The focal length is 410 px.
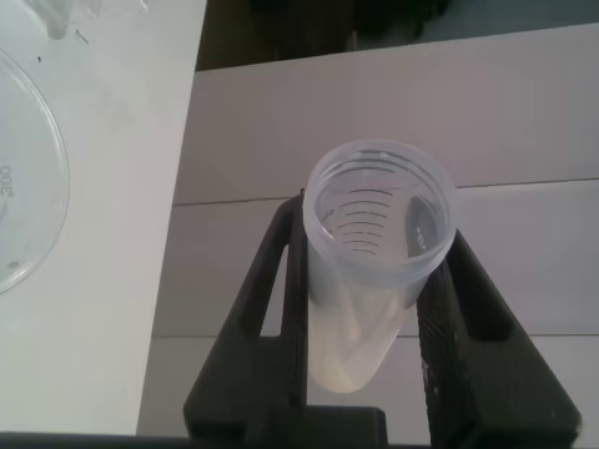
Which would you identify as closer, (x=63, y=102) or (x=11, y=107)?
(x=11, y=107)

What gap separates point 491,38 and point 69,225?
1.276m

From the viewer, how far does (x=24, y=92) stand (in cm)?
25.4

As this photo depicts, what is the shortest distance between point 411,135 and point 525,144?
0.338 meters

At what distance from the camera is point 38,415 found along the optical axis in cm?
24.4

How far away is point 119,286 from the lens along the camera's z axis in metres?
0.322

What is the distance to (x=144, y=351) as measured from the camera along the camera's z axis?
34.5 centimetres

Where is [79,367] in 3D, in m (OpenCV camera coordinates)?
(-0.146, 0.095, 0.277)

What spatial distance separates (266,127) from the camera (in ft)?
3.971

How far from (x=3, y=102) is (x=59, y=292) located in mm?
117

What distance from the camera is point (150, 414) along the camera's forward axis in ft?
3.037

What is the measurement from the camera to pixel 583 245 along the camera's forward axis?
1.051 m

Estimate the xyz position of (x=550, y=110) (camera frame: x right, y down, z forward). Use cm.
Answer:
(74.0, -33.6, 114.0)

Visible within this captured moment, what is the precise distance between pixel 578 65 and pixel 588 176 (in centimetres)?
33.6

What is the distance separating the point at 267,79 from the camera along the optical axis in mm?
1208

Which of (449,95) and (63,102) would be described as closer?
(63,102)

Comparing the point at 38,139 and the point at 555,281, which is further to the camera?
the point at 555,281
